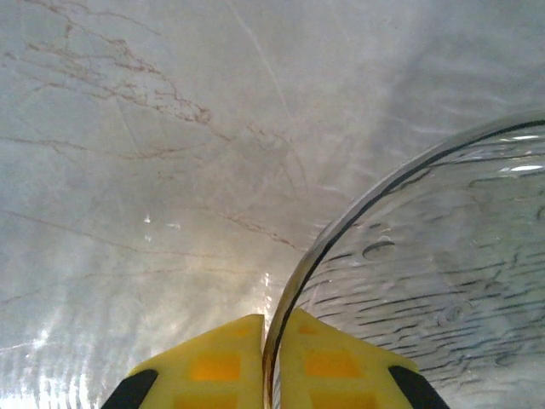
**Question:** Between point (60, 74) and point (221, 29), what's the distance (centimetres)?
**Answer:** The distance is about 3.3 cm.

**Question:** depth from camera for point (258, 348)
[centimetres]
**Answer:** That's 7.0 cm.

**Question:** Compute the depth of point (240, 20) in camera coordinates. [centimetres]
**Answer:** Around 6.4 cm.

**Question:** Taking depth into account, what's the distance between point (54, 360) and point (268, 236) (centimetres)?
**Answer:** Roughly 8.2 cm.

